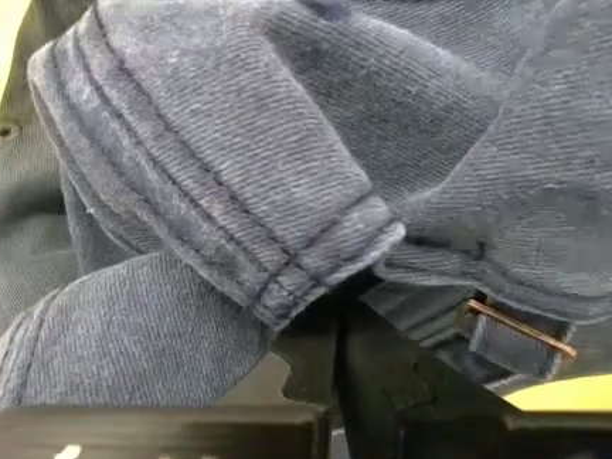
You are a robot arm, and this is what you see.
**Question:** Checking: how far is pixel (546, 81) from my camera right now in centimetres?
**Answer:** 8.7

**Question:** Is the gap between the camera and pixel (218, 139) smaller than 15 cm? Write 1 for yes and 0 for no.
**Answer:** 1

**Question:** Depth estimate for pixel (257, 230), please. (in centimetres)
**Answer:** 8.5

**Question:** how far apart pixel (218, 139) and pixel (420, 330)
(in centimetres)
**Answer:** 6.9

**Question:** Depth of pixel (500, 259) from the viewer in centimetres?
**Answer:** 9.6

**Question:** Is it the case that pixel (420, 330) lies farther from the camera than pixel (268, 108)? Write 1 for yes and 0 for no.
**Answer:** 1

